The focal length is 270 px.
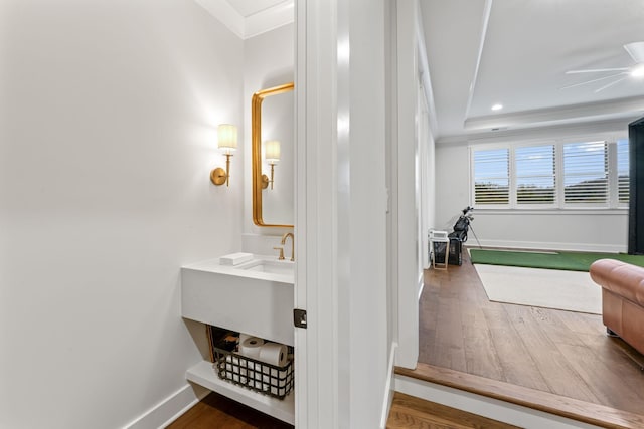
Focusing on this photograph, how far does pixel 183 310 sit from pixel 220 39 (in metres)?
1.83

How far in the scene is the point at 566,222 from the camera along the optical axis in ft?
18.2

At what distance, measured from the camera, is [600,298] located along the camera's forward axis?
2.77 meters

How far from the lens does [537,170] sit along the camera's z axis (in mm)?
5723

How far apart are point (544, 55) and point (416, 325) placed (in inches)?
144

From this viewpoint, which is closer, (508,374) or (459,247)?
(508,374)

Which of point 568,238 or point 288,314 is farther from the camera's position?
point 568,238

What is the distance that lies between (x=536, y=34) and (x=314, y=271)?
12.0 feet

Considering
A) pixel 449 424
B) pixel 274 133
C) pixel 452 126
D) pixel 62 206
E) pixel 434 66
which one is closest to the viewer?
pixel 62 206

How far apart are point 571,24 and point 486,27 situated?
794 mm

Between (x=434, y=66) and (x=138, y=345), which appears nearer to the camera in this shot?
(x=138, y=345)

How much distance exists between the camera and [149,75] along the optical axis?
4.78 ft

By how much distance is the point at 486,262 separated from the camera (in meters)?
4.48

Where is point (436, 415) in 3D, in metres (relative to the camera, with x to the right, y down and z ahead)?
(0.61, 1.07, 1.44)

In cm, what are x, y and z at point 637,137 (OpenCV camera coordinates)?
(503, -124, 435)

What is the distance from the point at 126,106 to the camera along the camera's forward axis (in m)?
1.35

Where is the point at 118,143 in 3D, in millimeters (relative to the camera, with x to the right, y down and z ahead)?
(-985, -346, 1318)

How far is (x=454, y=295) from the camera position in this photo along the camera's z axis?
2947 mm

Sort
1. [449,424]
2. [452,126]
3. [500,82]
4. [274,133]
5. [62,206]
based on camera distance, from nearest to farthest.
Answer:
1. [62,206]
2. [449,424]
3. [274,133]
4. [500,82]
5. [452,126]

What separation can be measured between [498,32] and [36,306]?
4034 millimetres

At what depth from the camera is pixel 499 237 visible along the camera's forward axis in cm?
604

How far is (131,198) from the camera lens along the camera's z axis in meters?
1.37

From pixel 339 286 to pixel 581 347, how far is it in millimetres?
2184
